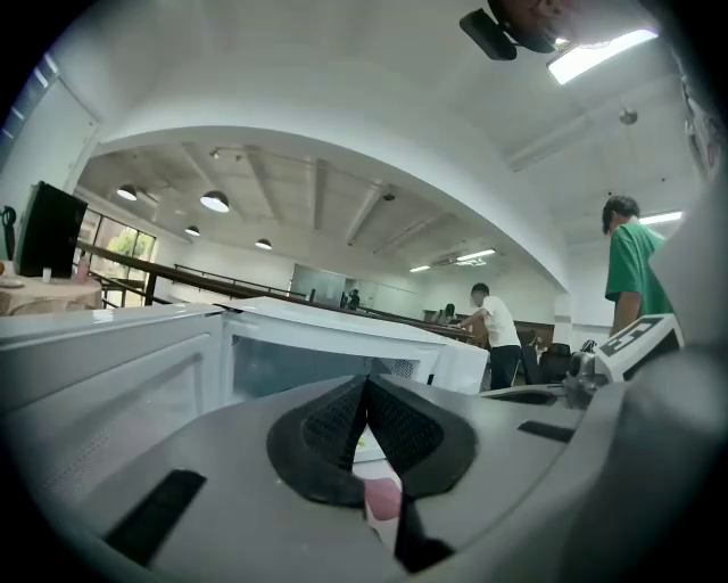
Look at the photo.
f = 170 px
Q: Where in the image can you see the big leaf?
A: Big leaf not found
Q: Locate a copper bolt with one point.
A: Not in this picture
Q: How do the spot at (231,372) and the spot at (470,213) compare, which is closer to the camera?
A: The spot at (231,372)
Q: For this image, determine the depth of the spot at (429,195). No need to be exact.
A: Roughly 1437 millimetres
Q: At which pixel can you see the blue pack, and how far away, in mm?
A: Blue pack not found
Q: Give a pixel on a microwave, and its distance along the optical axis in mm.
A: (341,342), 220 millimetres
